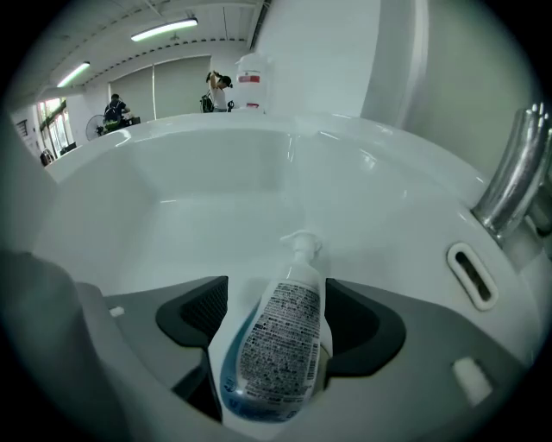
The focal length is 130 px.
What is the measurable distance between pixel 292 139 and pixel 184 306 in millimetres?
249

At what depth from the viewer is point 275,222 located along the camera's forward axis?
197 millimetres

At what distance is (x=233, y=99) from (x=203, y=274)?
13.609 ft

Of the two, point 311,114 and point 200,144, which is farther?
point 311,114

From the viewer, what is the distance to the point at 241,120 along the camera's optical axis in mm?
261

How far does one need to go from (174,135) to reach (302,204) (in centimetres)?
24.1

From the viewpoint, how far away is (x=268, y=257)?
154 mm

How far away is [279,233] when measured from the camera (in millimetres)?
183

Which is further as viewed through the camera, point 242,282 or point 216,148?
point 216,148

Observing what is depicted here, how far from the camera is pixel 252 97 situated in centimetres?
87.8

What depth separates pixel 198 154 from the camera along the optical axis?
0.622 ft

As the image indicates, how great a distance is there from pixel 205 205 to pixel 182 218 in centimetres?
4.4

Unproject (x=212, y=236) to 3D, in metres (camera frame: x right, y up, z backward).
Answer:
(-0.085, -0.029, -0.163)

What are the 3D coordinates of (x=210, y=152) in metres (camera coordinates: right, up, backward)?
(-0.111, 0.106, -0.195)

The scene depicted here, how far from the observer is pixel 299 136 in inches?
7.79

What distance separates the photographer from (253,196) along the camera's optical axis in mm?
233

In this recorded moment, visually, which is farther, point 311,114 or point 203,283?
point 311,114

